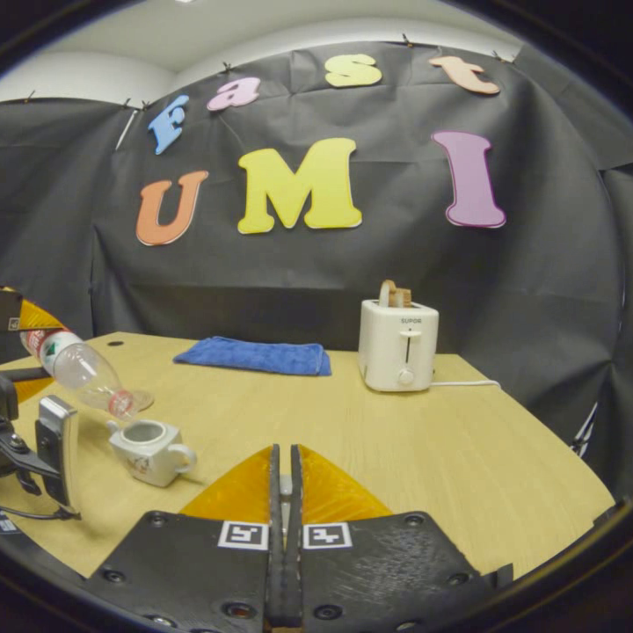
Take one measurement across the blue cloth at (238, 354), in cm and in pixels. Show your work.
Real span ≈ 34.7 cm
Edges: (187, 350), (329, 361)
Apparent span = √((329 - 187)² + (361 - 350)²) = 142 px
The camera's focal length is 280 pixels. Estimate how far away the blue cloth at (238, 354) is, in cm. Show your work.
Depth = focal length · real span / apparent span = 280 · 34.7 / 142 = 68.4 cm
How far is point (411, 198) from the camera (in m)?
0.547
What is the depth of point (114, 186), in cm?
93.2
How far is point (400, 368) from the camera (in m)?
0.438
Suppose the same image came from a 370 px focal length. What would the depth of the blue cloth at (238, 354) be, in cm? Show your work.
Depth = focal length · real span / apparent span = 370 · 34.7 / 142 = 90.4 cm
